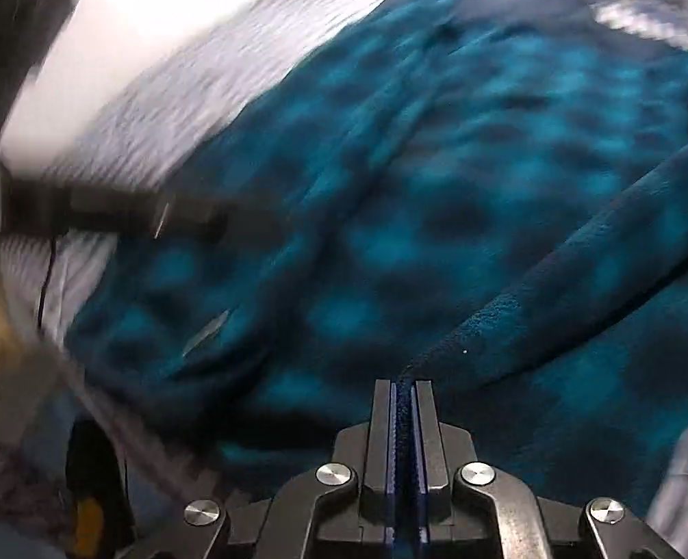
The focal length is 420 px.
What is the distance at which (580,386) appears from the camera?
17.7 centimetres

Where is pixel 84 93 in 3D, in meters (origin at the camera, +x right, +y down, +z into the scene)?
(-0.416, -0.284, 0.522)

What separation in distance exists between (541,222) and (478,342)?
9.1 centimetres

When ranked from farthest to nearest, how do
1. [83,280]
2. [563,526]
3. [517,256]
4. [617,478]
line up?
[83,280]
[517,256]
[617,478]
[563,526]

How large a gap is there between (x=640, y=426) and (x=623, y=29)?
0.506 metres

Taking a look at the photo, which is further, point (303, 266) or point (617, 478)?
point (303, 266)

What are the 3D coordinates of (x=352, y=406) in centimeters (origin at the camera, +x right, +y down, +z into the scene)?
(0.4, 6.2, 20.0)

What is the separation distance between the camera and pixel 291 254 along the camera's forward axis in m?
0.237

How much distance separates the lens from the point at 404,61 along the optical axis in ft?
1.110

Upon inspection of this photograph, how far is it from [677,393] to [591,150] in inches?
7.14

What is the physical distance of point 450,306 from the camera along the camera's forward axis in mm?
218

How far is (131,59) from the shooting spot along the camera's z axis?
22.18 inches

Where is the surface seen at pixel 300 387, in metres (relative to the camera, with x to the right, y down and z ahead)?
(-0.023, 0.055, 0.211)

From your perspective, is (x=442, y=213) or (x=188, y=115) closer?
(x=442, y=213)

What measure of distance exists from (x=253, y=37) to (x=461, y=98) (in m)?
0.363

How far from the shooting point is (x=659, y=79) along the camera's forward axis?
30.0 cm

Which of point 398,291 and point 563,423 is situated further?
point 398,291

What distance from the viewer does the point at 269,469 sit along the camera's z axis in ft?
0.630

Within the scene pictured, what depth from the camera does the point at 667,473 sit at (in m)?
0.146

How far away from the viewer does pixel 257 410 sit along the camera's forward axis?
0.209 m

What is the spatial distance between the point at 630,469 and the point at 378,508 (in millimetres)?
158

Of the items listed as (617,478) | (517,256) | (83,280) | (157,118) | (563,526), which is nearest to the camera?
(563,526)

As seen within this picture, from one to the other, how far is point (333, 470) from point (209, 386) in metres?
0.149
